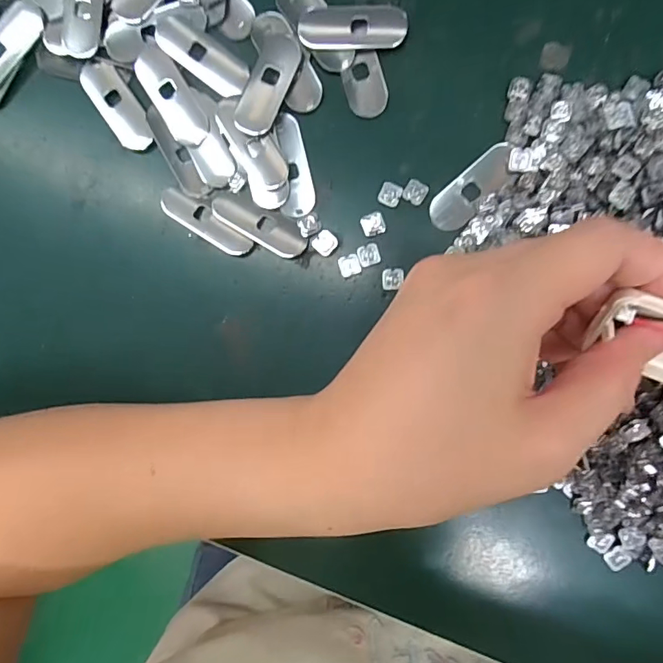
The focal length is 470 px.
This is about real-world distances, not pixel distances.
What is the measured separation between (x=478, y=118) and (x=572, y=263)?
0.131 metres

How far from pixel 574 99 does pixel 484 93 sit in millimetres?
40

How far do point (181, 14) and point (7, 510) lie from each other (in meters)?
0.236

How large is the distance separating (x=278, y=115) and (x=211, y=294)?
0.093 metres

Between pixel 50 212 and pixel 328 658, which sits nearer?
pixel 328 658

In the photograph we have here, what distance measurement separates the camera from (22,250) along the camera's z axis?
24.7cm

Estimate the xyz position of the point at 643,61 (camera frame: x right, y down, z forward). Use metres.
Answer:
(0.143, -0.124, 0.214)

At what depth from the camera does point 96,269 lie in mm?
243

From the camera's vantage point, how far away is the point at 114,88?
233 millimetres

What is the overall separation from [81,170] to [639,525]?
12.68 inches

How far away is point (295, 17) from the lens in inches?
8.81

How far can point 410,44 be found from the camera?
220 mm

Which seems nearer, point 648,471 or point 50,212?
point 648,471

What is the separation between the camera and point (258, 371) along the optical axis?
234 mm

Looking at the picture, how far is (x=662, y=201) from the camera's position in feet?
0.679

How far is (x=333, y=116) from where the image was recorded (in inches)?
8.95

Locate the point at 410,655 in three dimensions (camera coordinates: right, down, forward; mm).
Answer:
(39, 163, 234)

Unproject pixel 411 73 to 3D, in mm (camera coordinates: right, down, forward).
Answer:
(38, -122, 222)

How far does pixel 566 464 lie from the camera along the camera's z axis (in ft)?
0.417

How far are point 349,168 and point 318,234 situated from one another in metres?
0.036
